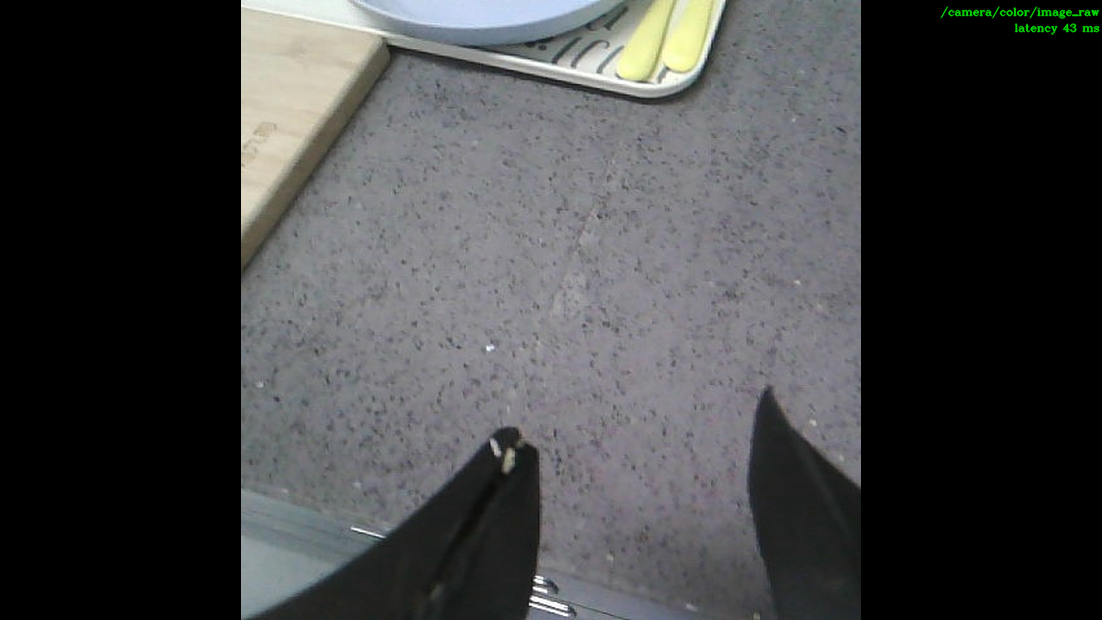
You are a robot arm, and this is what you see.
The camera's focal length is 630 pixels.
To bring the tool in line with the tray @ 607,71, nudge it left.
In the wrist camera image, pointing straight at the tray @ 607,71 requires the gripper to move up.
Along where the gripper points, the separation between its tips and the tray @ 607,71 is 0.308 m.
